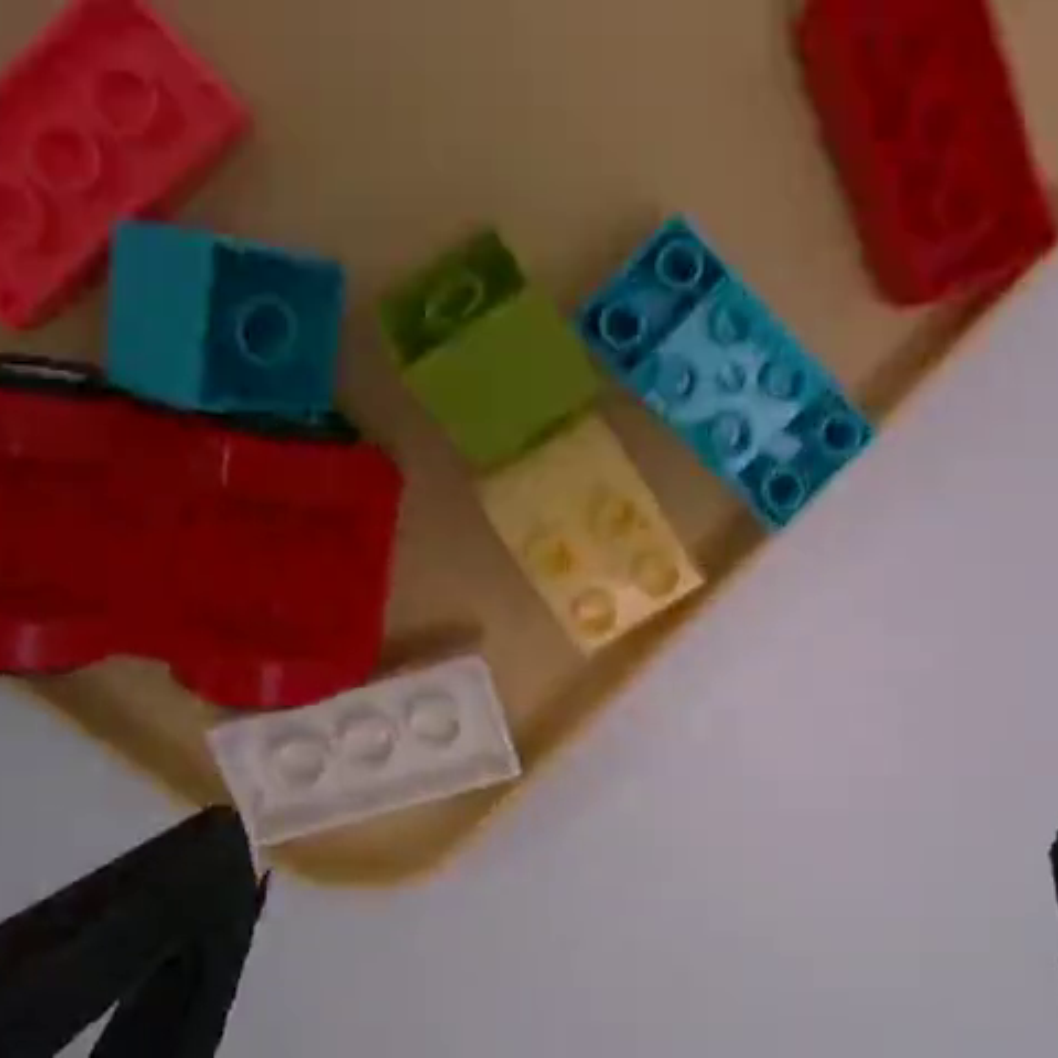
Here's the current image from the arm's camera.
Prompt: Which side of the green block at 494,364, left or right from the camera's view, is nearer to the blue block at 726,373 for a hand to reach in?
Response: Right.

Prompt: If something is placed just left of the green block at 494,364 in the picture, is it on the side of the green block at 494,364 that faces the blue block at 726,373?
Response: No.

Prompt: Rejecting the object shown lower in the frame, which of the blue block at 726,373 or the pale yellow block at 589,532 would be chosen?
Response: The blue block.

